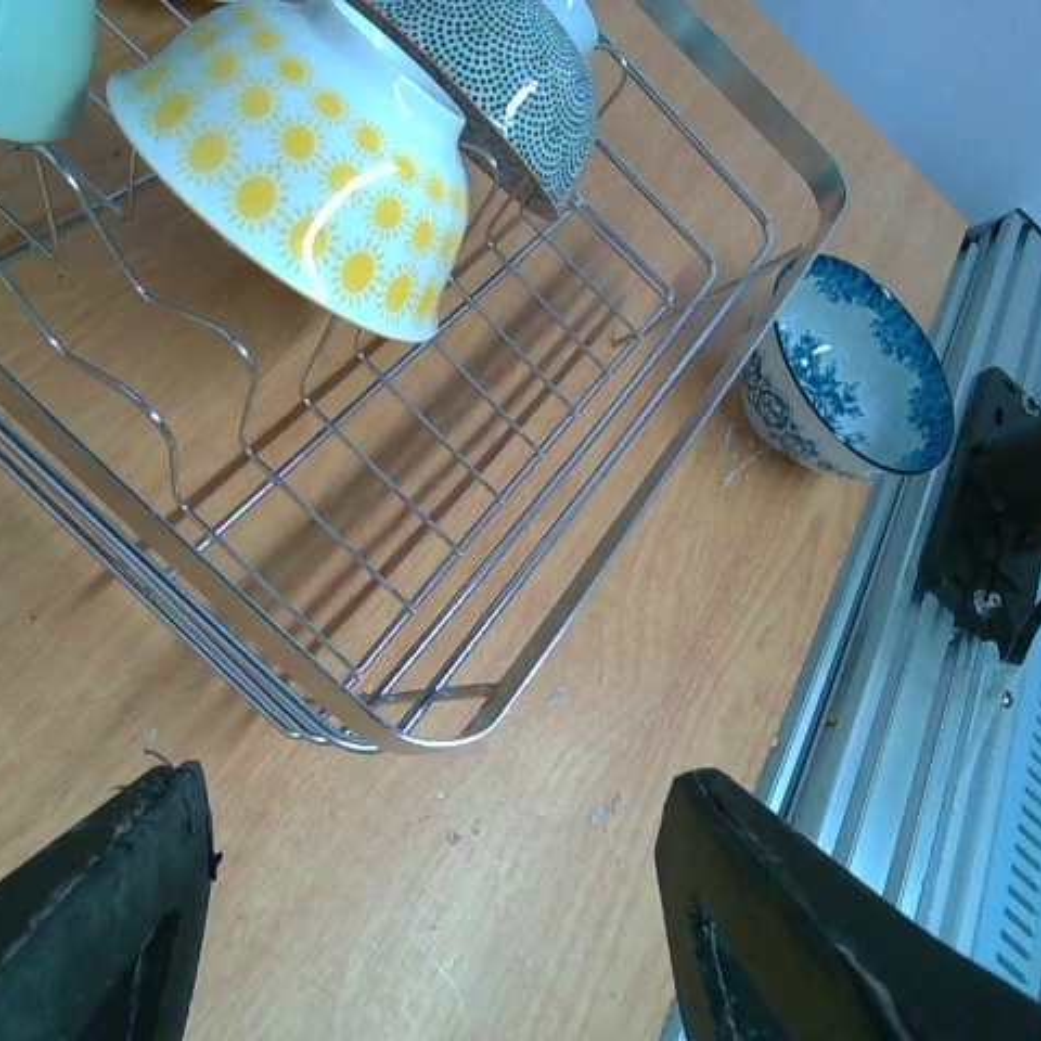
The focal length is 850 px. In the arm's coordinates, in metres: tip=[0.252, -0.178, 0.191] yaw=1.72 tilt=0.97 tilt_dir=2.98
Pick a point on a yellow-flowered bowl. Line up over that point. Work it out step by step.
Yellow-flowered bowl: pixel (289, 124)
Where the gripper would land: (172, 877)
Error right in the picture ~ -0.015 m (measured parallel to the ground, though from here the point appears right of the landing spot)
Error up in the picture ~ 0.170 m
Picture right, in the arm's axes = (cos(yaw), sin(yaw)) = (cos(1.72), sin(1.72)) = (-0.149, 0.989)
Picture up, in the arm's axes = (-sin(yaw), cos(yaw)) = (-0.989, -0.149)
Move = error right * picture right + error up * picture up = -0.015 * (-0.149, 0.989) + 0.170 * (-0.989, -0.149) = (-0.166, -0.040) m
Goal = tip + move = (0.252, -0.178) + (-0.166, -0.040) = (0.086, -0.218) m
Distance to move = sqrt((-0.166)**2 + (-0.040)**2) = 0.171 m
Lined up before the move (within 0.02 m)? 0.171 >= 0.02, so no
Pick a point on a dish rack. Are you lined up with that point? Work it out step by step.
Dish rack: pixel (341, 508)
Where the gripper would land: (172, 877)
Error right in the picture ~ 0.042 m
Error up in the picture ~ 0.127 m
Picture right, in the arm's axes = (cos(yaw), sin(yaw)) = (cos(1.72), sin(1.72)) = (-0.149, 0.989)
Picture up, in the arm's axes = (-sin(yaw), cos(yaw)) = (-0.989, -0.149)
Move = error right * picture right + error up * picture up = 0.042 * (-0.149, 0.989) + 0.127 * (-0.989, -0.149) = (-0.132, 0.023) m
Goal = tip + move = (0.252, -0.178) + (-0.132, 0.023) = (0.120, -0.155) m
Distance to move = sqrt((-0.132)**2 + 0.023**2) = 0.134 m
Lined up (within 0.02 m)? 0.134 >= 0.02, so no
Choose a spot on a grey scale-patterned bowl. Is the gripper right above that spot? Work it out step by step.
Grey scale-patterned bowl: pixel (502, 55)
Where the gripper would land: (172, 877)
Error right in the picture ~ 0.052 m
Error up in the picture ~ 0.247 m
Picture right, in the arm's axes = (cos(yaw), sin(yaw)) = (cos(1.72), sin(1.72)) = (-0.149, 0.989)
Picture up, in the arm's axes = (-sin(yaw), cos(yaw)) = (-0.989, -0.149)
Move = error right * picture right + error up * picture up = 0.052 * (-0.149, 0.989) + 0.247 * (-0.989, -0.149) = (-0.252, 0.015) m
Goal = tip + move = (0.252, -0.178) + (-0.252, 0.015) = (0.000, -0.163) m
Distance to move = sqrt((-0.252)**2 + 0.015**2) = 0.252 m
Lined up (within 0.02 m)? 0.252 >= 0.02, so no
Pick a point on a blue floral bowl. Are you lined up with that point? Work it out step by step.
Blue floral bowl: pixel (849, 391)
Where the gripper would land: (172, 877)
Error right in the picture ~ 0.315 m
Error up in the picture ~ 0.249 m
Picture right, in the arm's axes = (cos(yaw), sin(yaw)) = (cos(1.72), sin(1.72)) = (-0.149, 0.989)
Picture up, in the arm's axes = (-sin(yaw), cos(yaw)) = (-0.989, -0.149)
Move = error right * picture right + error up * picture up = 0.315 * (-0.149, 0.989) + 0.249 * (-0.989, -0.149) = (-0.293, 0.274) m
Goal = tip + move = (0.252, -0.178) + (-0.293, 0.274) = (-0.041, 0.096) m
Distance to move = sqrt((-0.293)**2 + 0.274**2) = 0.401 m
Lined up (within 0.02 m)? 0.401 >= 0.02, so no
